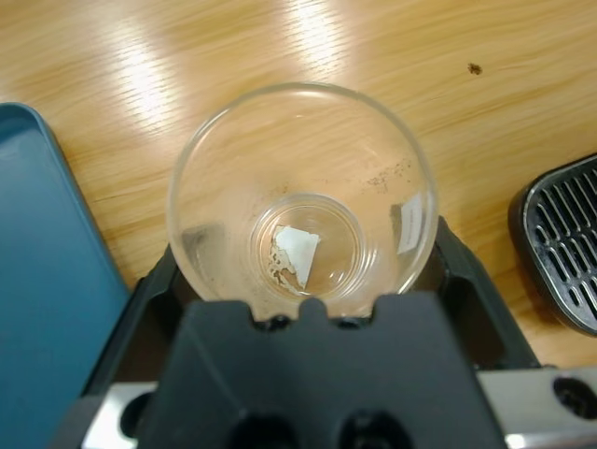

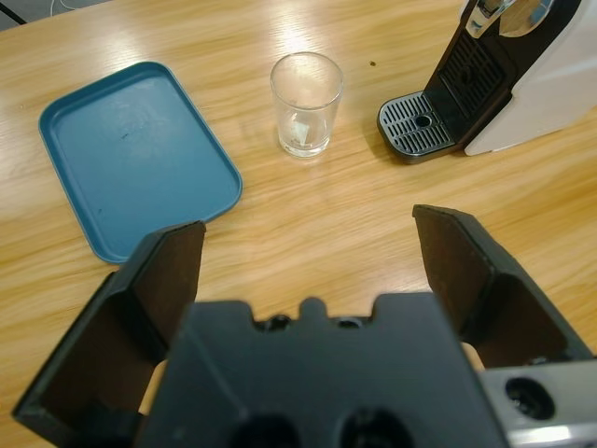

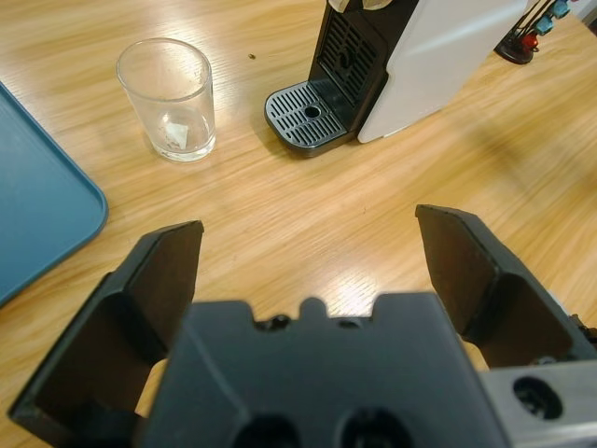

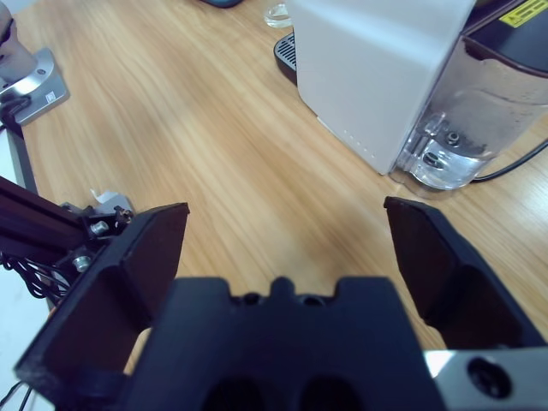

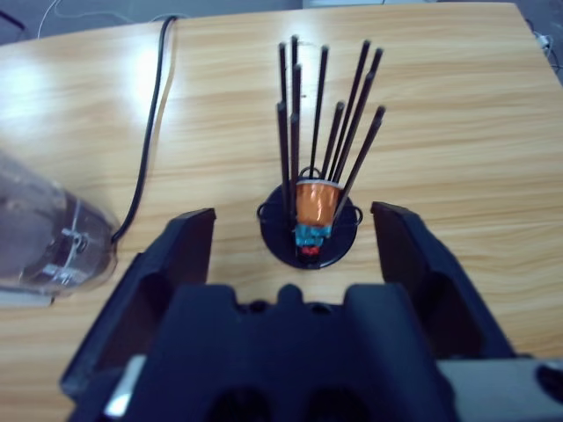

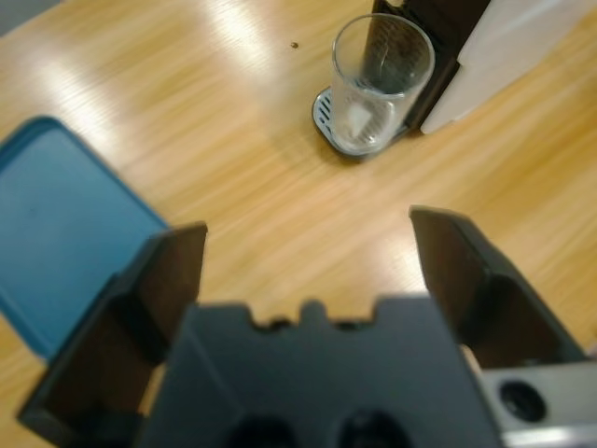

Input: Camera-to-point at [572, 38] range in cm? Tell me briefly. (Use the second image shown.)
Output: Depth: 19.5 cm.
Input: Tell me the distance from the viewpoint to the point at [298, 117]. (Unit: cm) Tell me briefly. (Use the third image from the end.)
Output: 35.5 cm or so.
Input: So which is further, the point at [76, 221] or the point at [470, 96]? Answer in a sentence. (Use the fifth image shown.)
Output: It's the point at [470, 96].
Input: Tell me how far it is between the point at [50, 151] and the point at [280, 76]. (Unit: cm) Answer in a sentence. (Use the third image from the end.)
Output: It comes to 37.3 cm.
